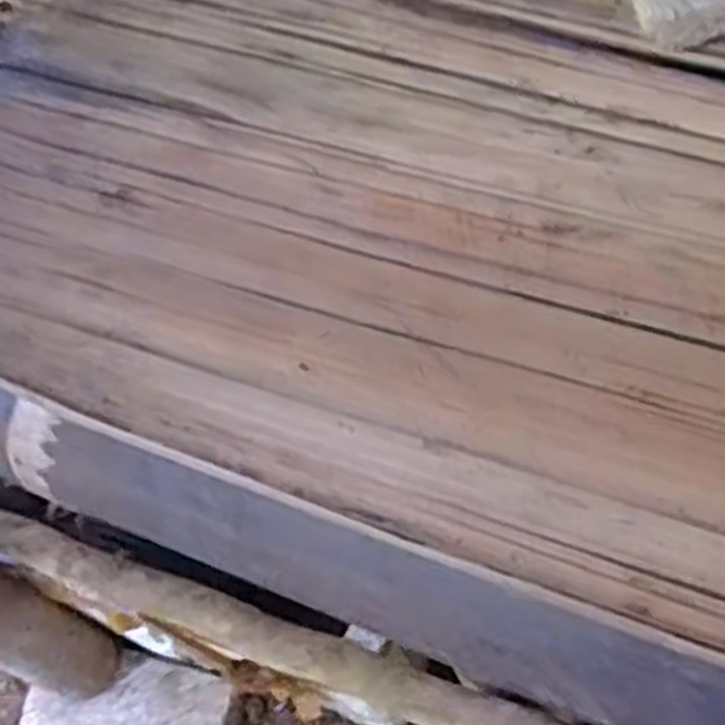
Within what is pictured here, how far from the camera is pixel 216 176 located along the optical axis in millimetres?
404

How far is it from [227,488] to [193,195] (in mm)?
158

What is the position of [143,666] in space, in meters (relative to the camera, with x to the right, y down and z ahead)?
(-0.220, 0.314, 0.980)

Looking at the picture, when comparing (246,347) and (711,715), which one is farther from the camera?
(246,347)

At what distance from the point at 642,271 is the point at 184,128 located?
206 millimetres

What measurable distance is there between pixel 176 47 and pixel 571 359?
0.245 meters

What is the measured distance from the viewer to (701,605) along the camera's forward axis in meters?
0.274

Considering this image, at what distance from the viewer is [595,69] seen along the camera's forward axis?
40.6 cm

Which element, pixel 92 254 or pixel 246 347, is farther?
pixel 92 254

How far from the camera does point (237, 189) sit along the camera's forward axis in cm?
39.8

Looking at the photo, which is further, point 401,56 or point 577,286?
point 401,56

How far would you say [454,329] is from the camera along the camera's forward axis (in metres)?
0.342

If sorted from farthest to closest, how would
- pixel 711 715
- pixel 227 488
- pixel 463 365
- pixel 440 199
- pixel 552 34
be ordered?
1. pixel 552 34
2. pixel 440 199
3. pixel 463 365
4. pixel 227 488
5. pixel 711 715

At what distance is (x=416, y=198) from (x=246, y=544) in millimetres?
160

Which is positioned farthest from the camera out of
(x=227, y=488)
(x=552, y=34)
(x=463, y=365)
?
(x=552, y=34)

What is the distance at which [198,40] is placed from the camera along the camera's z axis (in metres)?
0.454

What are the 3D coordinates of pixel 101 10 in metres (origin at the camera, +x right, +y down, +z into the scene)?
(-0.119, -0.164, 0.475)

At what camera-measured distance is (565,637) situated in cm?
24.9

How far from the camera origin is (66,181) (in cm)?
41.6

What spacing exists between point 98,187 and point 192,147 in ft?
0.136

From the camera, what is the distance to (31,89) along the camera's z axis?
0.449 metres

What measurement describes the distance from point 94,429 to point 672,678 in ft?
0.619

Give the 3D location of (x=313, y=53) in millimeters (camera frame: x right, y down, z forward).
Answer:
(-20, -138, 440)
